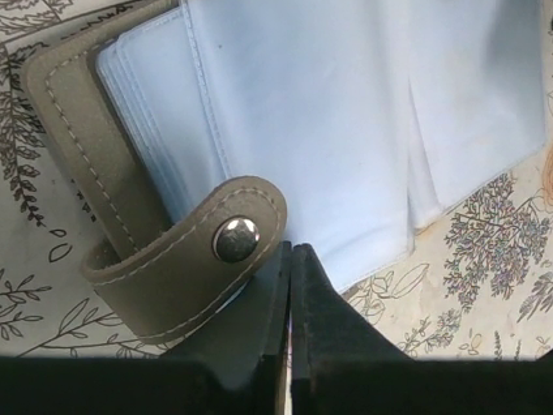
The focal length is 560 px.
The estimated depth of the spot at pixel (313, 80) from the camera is 5.3 inches.
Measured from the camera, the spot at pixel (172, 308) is 4.4 inches away.
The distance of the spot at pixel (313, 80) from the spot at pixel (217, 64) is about 1.0 inches.
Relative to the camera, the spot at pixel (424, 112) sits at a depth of 6.4 inches.
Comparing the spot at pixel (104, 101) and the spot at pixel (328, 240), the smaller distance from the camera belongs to the spot at pixel (104, 101).
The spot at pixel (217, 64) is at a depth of 4.7 inches.
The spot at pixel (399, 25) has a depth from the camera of 5.7 inches.
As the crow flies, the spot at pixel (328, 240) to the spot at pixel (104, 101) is 2.9 inches.
